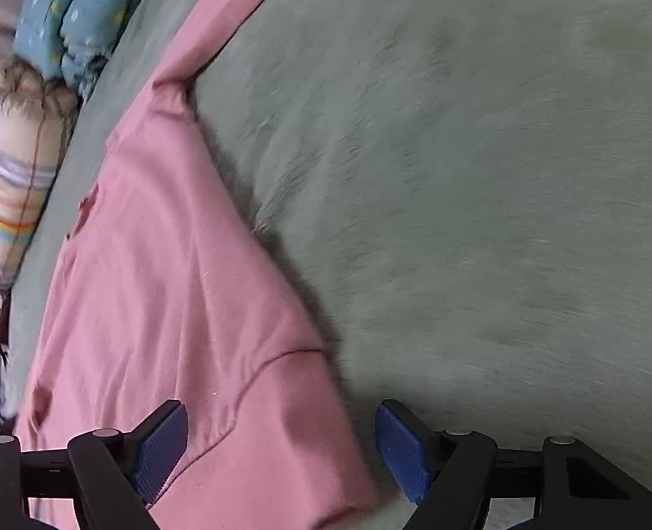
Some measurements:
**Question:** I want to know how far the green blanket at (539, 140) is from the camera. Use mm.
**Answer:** 129 mm

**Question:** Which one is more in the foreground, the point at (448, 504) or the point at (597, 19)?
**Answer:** the point at (448, 504)

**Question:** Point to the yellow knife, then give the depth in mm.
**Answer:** not found

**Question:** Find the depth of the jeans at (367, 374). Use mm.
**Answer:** no jeans visible

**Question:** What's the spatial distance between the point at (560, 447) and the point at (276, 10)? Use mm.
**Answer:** 322 mm

